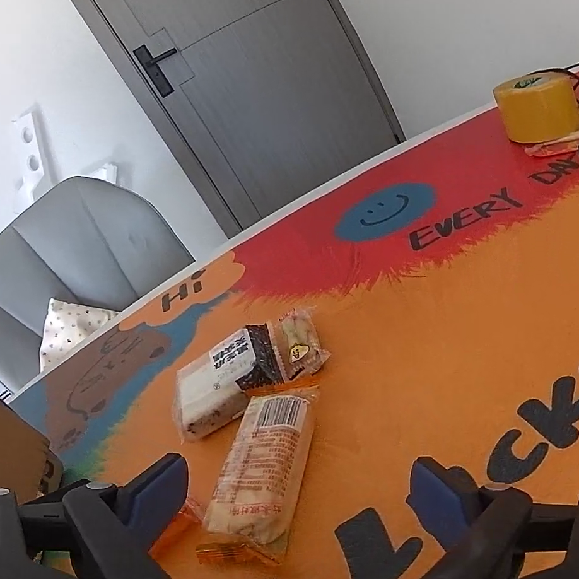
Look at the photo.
the long orange-ended wrapped bar width across: 4 centimeters
